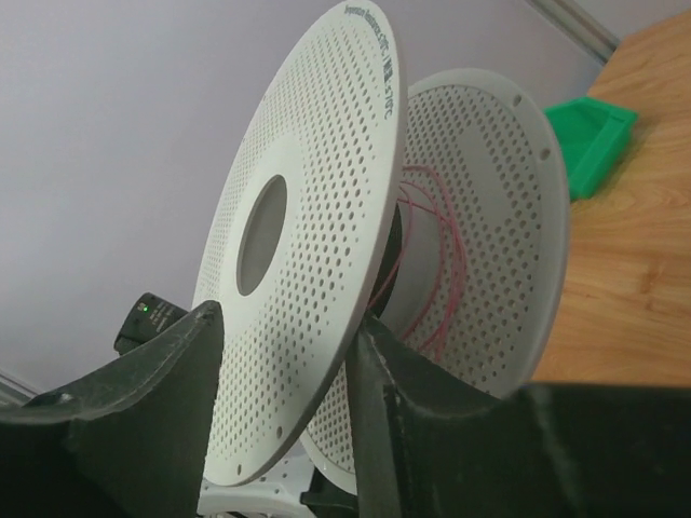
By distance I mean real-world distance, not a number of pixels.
distance from the spot at pixel (378, 116) to the spot at pixel (188, 23): 0.694m
3D distance between the spot at pixel (172, 338) and the spot at pixel (197, 49): 0.711m
range to the spot at pixel (68, 363): 0.711m
the spot at pixel (270, 31) distance to camera: 0.720m
the spot at pixel (197, 49) camera range: 0.696m
distance between the spot at pixel (270, 31) and the spot at pixel (626, 273): 0.594m
farther from camera (the spot at pixel (378, 116) vs the spot at pixel (626, 273)): the spot at pixel (626, 273)
